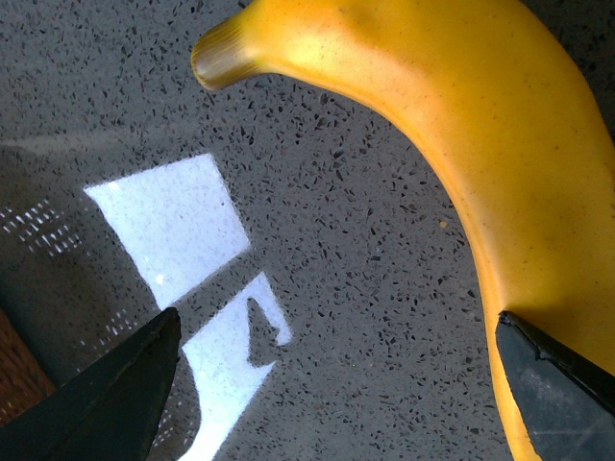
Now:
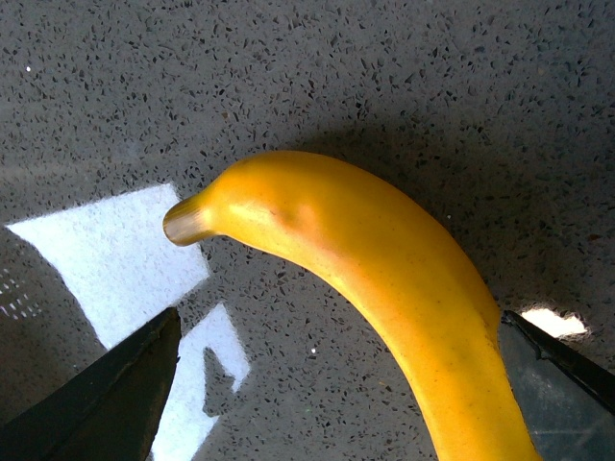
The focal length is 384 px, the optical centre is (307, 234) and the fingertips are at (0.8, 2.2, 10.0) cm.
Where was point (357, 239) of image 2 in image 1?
[458, 47]
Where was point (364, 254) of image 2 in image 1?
[464, 69]
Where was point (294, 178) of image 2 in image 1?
out of view
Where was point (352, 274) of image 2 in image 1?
[439, 101]
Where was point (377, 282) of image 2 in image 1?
[473, 114]
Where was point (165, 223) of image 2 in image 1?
[195, 57]
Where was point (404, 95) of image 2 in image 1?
out of view
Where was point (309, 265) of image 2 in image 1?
[380, 96]
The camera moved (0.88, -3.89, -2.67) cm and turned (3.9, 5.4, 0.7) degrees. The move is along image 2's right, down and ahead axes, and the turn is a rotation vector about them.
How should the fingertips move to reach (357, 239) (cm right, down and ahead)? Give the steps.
In image 1: (458, 47)
Lens distortion: small
Without the rotation = (458, 47) rotated by (-3.9, -5.4, -0.7) degrees = (412, 82)
Parallax in y = 82 - 239 = -157 px
Pixels from centre = 82 - 234 = -152 px
Depth = (focal length × move down - pixels from centre × move ahead) / parallax = (384 × (-3.89) - (-152) × (-2.67)) / (-157) = (-1493.76 - 405.84) / (-157) = -1899.6 / (-157) = 12.1 cm
Right of the camera = (x - centre x) × depth / focal length = (357 - 307) × 12.1 / 384 = 1.6 cm
Down from the camera = (y - centre y) × depth / focal length = (239 - 234) × 12.1 / 384 = 0.2 cm
Offset = (right, down, depth) - fingertips = (1.6, 0.2, 12.1) - (0.8, 2.2, 10.0) = (0.8, -2.0, 2.1) cm
Between the fingers? no
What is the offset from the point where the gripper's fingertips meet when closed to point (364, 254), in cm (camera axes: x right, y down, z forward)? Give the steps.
In image 1: (464, 69)
Lens distortion: small
Without the rotation = (464, 69) rotated by (-3.9, -5.4, -0.7) degrees = (418, 102)
Parallax in y = 102 - 254 = -152 px
Pixels from centre = 102 - 234 = -132 px
Depth = (focal length × move down - pixels from centre × move ahead) / parallax = (384 × (-3.89) - (-132) × (-2.67)) / (-152) = (-1493.76 - 352.44) / (-152) = -1846.2 / (-152) = 12.1 cm
Right of the camera = (x - centre x) × depth / focal length = (364 - 307) × 12.1 / 384 = 1.8 cm
Down from the camera = (y - centre y) × depth / focal length = (254 - 234) × 12.1 / 384 = 0.6 cm
Offset = (right, down, depth) - fingertips = (1.8, 0.6, 12.1) - (0.8, 2.2, 10.0) = (1.0, -1.6, 2.1) cm
Between the fingers? no
